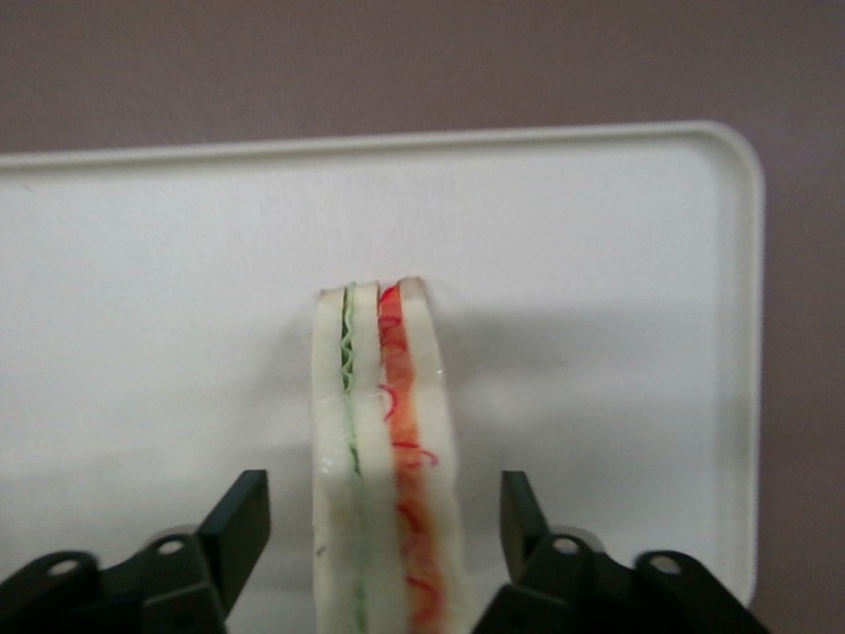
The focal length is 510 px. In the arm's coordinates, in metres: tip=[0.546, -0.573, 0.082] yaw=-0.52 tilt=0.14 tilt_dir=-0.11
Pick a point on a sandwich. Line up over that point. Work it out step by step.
Sandwich: pixel (384, 437)
Spot straight below the gripper: (388, 487)
Offset right in the picture ≈ 0.000 m
Offset up in the picture ≈ 0.015 m
Picture right, in the arm's axes = (cos(yaw), sin(yaw)) = (cos(-0.52), sin(-0.52)) = (0.868, -0.497)
Picture up, in the arm's axes = (-sin(yaw), cos(yaw)) = (0.497, 0.868)
Move = offset right · picture right + offset up · picture up = 0.000 · (0.868, -0.497) + 0.015 · (0.497, 0.868) = (0.007, 0.013) m
Goal = tip + move = (0.546, -0.573) + (0.007, 0.013) = (0.553, -0.560) m
Distance to move = √(0.007² + 0.013²) = 0.015 m
Already lined up (within 0.02 m)? 0.015 < 0.02, so yes
